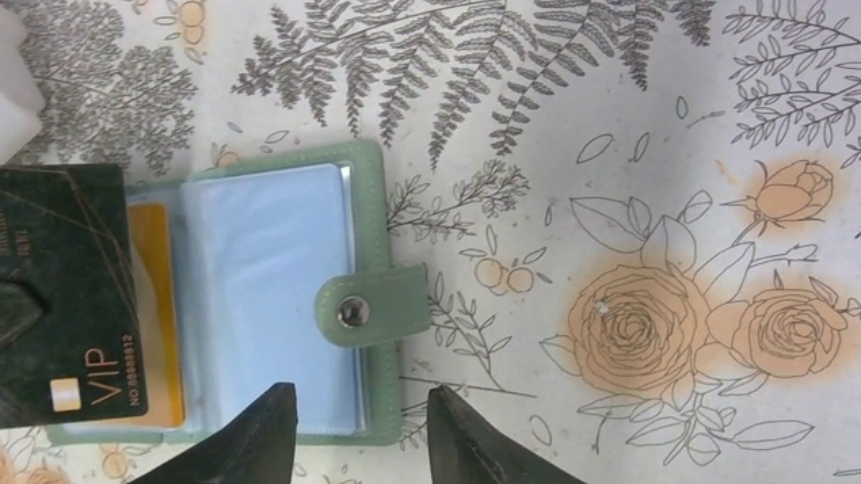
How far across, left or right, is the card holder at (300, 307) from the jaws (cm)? 2.2 centimeters left or so.
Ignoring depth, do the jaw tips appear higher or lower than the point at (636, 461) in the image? The jaw tips are higher in the image.
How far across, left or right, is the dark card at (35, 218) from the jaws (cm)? 10.5 centimeters left or so.
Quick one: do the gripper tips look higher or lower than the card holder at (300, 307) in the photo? In the photo, the gripper tips appear lower than the card holder at (300, 307).
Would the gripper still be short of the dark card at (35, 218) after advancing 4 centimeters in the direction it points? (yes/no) yes
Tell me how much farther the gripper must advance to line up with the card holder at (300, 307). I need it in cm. It's 5.7 centimeters.
